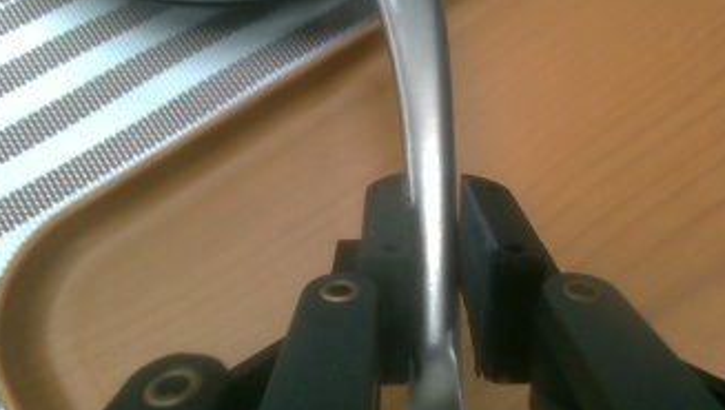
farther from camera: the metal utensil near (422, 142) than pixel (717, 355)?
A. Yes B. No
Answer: B. No
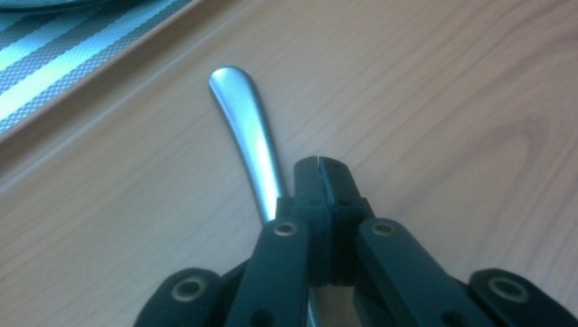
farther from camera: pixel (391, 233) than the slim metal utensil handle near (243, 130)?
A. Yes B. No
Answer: B. No
